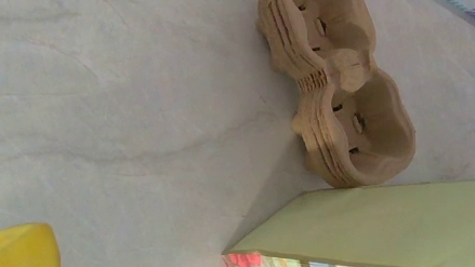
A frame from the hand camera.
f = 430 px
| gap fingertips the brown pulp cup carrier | 0.35 m |
